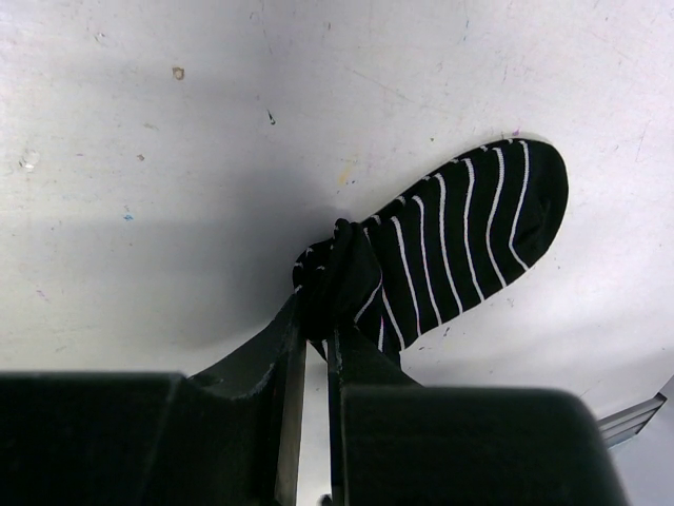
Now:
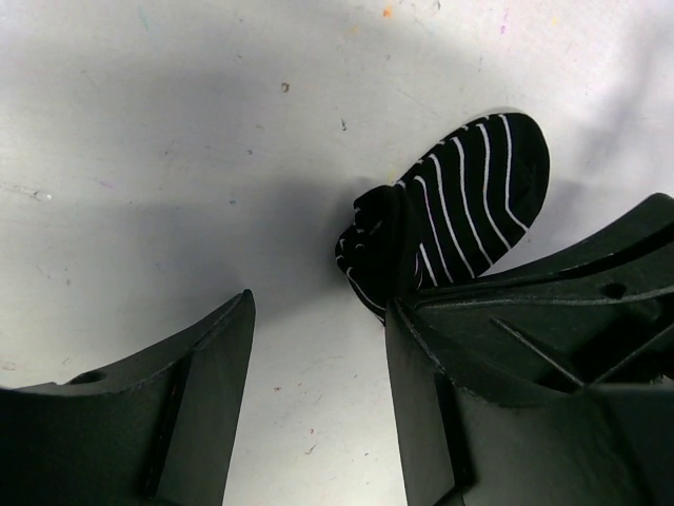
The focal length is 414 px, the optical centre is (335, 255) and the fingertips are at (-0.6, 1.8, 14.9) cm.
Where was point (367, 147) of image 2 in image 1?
[307, 142]
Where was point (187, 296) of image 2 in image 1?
[84, 323]
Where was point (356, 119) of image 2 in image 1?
[288, 109]
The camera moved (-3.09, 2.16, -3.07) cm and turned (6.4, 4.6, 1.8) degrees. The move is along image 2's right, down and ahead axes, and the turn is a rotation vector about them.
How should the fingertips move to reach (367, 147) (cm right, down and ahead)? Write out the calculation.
Same point in image 1: (307, 142)
Lens distortion: small
Without the rotation = (307, 142) rotated by (-6.4, -4.6, -1.8) degrees = (272, 191)
Parallax in x = 272 − 367 = -95 px
Pixels from centre = 272 − 335 = -63 px
Depth = (focal length × move right − pixels from centre × move ahead) ÷ parallax = (414 × (-3.09) − (-63) × (-3.07)) ÷ (-95) = (-1279.26 − 193.41) ÷ (-95) = -1472.67 ÷ (-95) = 15.5 cm
Right of the camera = (x − centre x) × depth ÷ focal length = (367 − 335) × 15.5 ÷ 414 = 1.2 cm
Down from the camera = (y − centre y) × depth ÷ focal length = (147 − 255) × 15.5 ÷ 414 = -4.0 cm
From the fingertips = (right, down, depth) − fingertips = (1.2, -4.0, 15.5) − (-0.6, 1.8, 14.9) = (1.8, -5.8, 0.6) cm
Between the fingers? no
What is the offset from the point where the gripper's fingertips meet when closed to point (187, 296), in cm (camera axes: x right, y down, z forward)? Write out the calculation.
Same point in image 1: (84, 323)
Lens distortion: small
Without the rotation = (84, 323) rotated by (-6.4, -4.6, -1.8) degrees = (32, 386)
Parallax in x = 32 − 187 = -155 px
Pixels from centre = 32 − 335 = -303 px
Depth = (focal length × move right − pixels from centre × move ahead) ÷ parallax = (414 × (-3.09) − (-303) × (-3.07)) ÷ (-155) = (-1279.26 − 930.21) ÷ (-155) = -2209.47 ÷ (-155) = 14.3 cm
Right of the camera = (x − centre x) × depth ÷ focal length = (187 − 335) × 14.3 ÷ 414 = -5.1 cm
Down from the camera = (y − centre y) × depth ÷ focal length = (296 − 255) × 14.3 ÷ 414 = 1.4 cm
From the fingertips = (right, down, depth) − fingertips = (-5.1, 1.4, 14.3) − (-0.6, 1.8, 14.9) = (-4.5, -0.4, -0.6) cm
Between the fingers? maybe
